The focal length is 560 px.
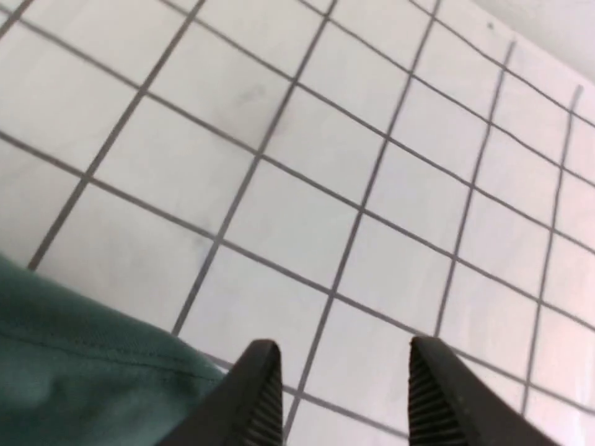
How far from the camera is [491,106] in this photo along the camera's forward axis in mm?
311

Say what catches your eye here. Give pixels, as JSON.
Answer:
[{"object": "green hem", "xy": [14, 359]}]

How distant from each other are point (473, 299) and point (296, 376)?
96mm

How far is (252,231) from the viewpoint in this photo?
229 millimetres

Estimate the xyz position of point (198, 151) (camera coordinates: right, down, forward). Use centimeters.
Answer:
(-4.0, -2.9, 23.3)

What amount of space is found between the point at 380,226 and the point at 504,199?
0.264 ft

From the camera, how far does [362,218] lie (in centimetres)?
25.0

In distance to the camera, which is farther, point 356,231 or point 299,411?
point 356,231

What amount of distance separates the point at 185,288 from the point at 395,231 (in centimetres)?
9.9

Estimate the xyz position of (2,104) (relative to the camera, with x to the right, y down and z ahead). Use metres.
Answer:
(-0.106, -0.043, 0.211)

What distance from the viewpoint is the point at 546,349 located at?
0.263 m

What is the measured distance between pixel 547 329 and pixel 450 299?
56 mm

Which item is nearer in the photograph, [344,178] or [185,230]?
[185,230]

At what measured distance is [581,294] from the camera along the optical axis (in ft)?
0.936

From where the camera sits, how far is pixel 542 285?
278 mm

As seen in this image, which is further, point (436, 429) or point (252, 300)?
point (252, 300)

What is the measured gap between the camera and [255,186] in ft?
0.777

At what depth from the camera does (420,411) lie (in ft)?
0.350
